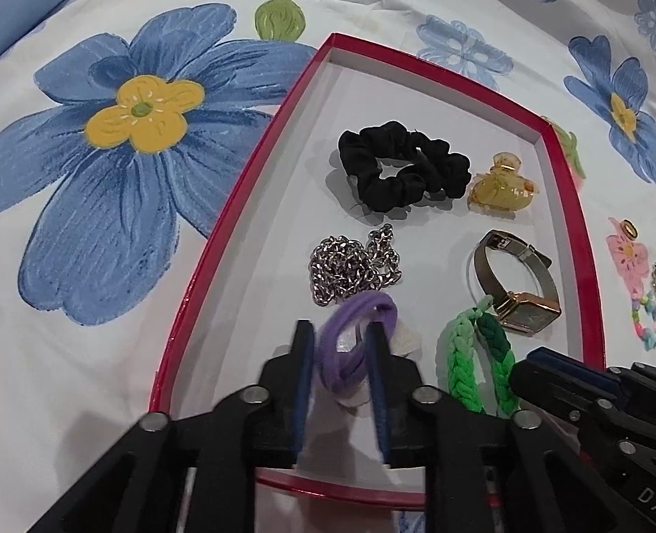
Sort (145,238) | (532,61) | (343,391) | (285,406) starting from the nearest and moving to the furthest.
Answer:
(285,406), (343,391), (145,238), (532,61)

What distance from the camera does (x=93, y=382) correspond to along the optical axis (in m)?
0.111

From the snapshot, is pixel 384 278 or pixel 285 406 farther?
pixel 384 278

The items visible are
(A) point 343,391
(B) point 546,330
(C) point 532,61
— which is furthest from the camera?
(C) point 532,61

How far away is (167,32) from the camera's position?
0.207 meters

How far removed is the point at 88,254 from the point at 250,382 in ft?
0.336

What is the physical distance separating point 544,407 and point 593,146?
318 mm

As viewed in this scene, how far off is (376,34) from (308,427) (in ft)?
1.073

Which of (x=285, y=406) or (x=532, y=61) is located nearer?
(x=285, y=406)

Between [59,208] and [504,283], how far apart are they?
262 millimetres

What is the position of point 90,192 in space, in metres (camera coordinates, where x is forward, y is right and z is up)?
(0.150, -0.135, 0.039)

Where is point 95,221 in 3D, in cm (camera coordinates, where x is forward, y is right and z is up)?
(14.5, -12.3, 2.2)

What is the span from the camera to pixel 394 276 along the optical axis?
0.166 meters

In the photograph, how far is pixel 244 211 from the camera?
0.159m

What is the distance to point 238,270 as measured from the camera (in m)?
0.151

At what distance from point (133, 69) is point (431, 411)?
0.910 feet

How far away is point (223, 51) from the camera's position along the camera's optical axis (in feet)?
0.695

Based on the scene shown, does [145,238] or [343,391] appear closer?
[343,391]

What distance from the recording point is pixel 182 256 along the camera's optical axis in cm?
14.8

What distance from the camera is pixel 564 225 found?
199mm

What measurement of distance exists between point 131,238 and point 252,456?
0.416ft

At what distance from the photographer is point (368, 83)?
234 mm

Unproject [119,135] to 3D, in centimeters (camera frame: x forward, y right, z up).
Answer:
(16.8, -13.2, 8.0)
